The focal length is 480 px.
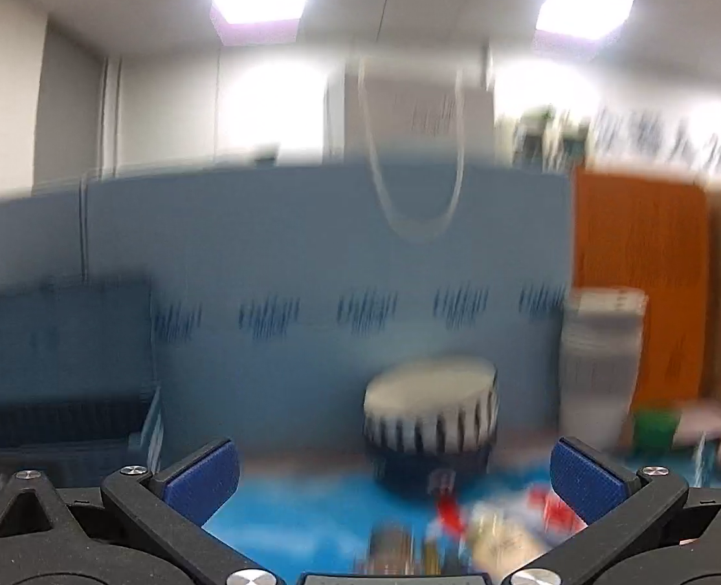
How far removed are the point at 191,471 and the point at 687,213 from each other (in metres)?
0.572

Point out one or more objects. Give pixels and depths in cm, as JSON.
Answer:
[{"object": "striped bowl", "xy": [432, 413], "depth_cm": 34.2}, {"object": "partition wall", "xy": [312, 233], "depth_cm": 41.3}]

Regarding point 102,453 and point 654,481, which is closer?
point 654,481

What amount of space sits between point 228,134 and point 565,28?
292.6 cm

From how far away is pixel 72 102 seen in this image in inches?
122.28

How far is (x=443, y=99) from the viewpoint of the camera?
438 mm

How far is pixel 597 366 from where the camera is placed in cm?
39.2

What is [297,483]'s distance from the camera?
0.389 metres

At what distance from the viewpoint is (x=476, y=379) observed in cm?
38.7

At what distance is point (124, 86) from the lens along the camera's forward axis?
12.256 ft

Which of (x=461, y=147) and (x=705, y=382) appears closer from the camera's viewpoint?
(x=461, y=147)

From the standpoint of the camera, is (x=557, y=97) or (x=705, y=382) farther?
(x=557, y=97)

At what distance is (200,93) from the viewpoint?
3.769 metres

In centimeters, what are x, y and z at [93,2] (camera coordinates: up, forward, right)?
(203.9, 254.0, -187.5)

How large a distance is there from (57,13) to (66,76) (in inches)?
21.71

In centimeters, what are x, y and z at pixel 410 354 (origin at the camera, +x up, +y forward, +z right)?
(-5.6, 43.5, 4.5)

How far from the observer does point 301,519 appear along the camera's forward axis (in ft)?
1.100

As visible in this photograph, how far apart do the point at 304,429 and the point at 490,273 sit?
0.224 meters
